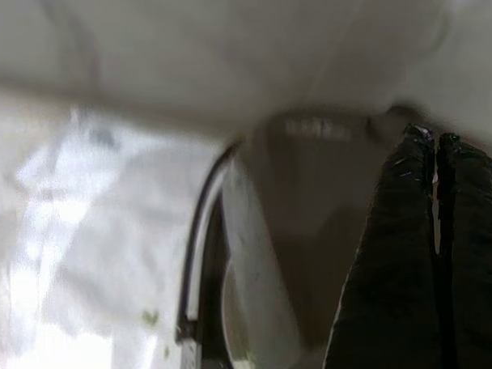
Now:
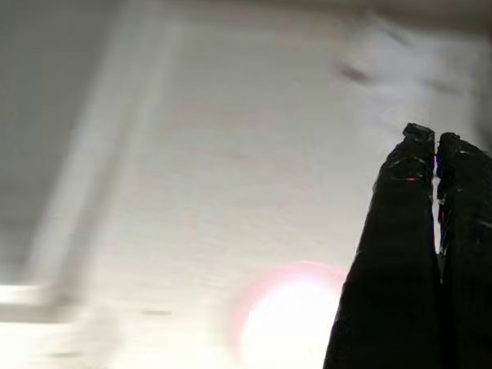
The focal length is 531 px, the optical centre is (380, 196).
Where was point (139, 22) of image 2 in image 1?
out of view
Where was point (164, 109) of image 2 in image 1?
out of view
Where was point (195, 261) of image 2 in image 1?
out of view
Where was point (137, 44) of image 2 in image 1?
out of view
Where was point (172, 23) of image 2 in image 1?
out of view
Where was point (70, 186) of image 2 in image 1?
out of view
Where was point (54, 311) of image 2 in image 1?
out of view
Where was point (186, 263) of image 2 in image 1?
out of view
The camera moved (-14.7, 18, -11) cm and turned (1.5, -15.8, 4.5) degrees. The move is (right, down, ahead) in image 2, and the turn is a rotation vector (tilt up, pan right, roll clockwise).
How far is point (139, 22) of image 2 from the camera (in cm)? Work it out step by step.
In image 1: out of view, so can't triangulate
Depth by eye ≈ 64.2 cm
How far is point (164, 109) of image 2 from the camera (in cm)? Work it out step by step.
In image 1: out of view, so can't triangulate
Depth by eye ≈ 60.1 cm
